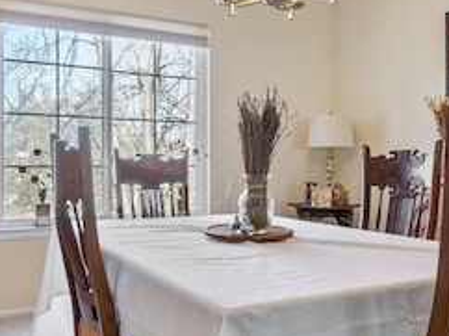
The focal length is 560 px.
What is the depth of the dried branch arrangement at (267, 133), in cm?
192.2
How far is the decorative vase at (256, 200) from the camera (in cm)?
201.8
